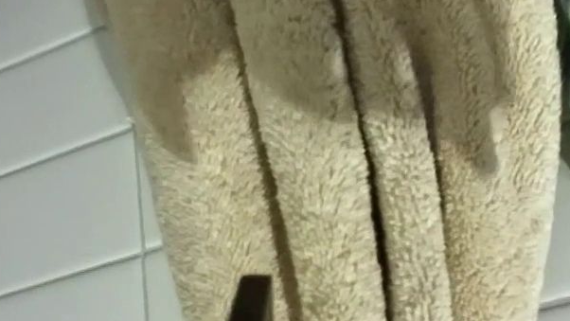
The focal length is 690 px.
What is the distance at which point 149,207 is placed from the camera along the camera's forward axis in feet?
1.182

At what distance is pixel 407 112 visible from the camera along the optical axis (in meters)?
0.212

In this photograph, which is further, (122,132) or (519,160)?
(122,132)

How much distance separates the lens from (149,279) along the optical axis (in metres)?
0.344

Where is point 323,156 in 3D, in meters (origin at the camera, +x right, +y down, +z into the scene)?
(0.011, -0.001, 0.201)

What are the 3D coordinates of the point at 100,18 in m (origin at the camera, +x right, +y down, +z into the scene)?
(-0.105, -0.081, 0.420)

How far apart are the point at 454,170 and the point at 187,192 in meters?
0.084

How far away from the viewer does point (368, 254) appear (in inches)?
7.79

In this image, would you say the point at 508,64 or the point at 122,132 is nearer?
the point at 508,64

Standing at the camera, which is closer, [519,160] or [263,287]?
[263,287]

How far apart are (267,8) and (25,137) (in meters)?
0.245

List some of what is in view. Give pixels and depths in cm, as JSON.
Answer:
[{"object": "beige towel", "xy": [325, 174], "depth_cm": 19.9}]

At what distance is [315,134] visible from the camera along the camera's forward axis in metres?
0.203

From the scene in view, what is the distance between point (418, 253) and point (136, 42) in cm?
11.7

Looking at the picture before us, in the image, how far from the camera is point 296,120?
205mm

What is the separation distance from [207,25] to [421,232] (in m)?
0.097

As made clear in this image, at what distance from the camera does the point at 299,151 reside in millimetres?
203

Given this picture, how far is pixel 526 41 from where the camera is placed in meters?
0.219
